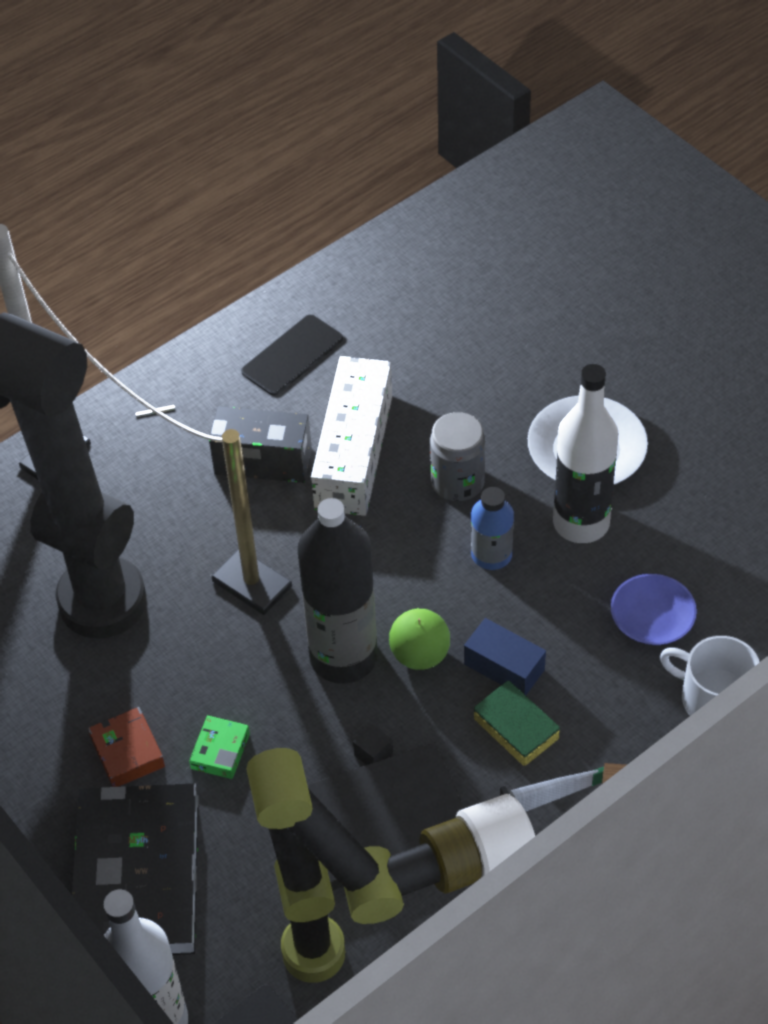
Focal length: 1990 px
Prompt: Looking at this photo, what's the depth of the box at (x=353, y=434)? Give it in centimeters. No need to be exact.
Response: around 267 centimetres

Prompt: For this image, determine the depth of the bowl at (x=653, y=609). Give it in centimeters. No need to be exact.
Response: around 257 centimetres

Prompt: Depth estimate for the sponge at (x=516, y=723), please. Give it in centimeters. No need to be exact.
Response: around 245 centimetres

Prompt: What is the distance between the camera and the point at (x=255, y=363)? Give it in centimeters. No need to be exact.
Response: around 284 centimetres

